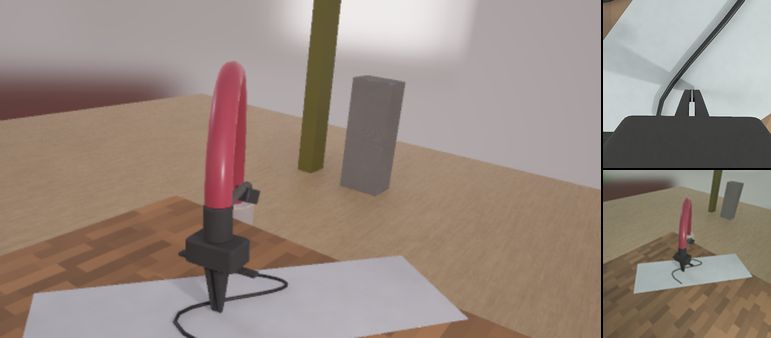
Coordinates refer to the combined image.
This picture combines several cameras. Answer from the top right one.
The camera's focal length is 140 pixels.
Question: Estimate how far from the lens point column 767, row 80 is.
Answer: 16.8 centimetres.

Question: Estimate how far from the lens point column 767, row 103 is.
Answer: 18.1 centimetres.

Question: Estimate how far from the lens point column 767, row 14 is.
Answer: 13.9 centimetres.

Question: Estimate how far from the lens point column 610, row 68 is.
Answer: 16.3 centimetres.

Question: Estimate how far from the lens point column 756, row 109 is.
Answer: 18.6 centimetres.

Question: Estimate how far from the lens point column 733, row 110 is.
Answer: 18.6 centimetres.

